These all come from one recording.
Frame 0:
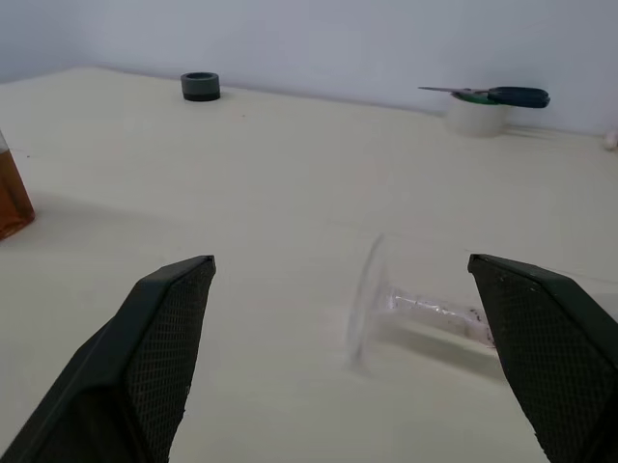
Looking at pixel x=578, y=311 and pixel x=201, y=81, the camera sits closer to pixel x=578, y=311.
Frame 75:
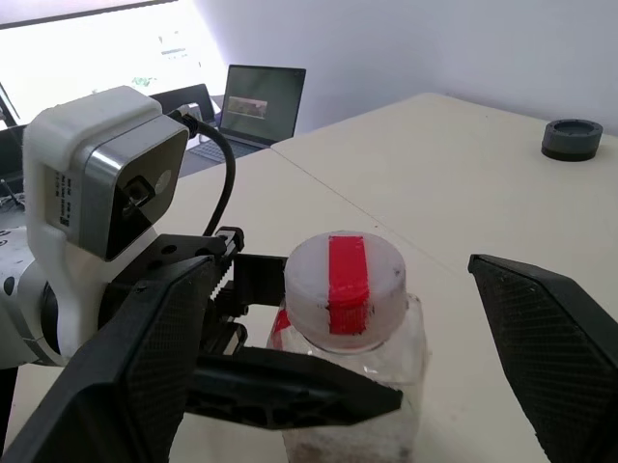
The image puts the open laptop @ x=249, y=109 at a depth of 100.3 cm.
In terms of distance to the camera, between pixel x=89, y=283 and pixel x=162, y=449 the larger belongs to pixel x=89, y=283.
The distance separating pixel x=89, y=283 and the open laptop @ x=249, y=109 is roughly 92.8 cm.
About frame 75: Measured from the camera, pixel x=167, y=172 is 13.7 cm away.
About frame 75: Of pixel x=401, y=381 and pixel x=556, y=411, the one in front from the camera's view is pixel x=556, y=411.
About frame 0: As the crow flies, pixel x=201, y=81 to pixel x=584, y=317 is 68.5 cm.
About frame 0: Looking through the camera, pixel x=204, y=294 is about 9.4 cm away.
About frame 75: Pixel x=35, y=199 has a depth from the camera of 11.5 cm.
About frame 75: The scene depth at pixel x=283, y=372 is 10.8 cm.
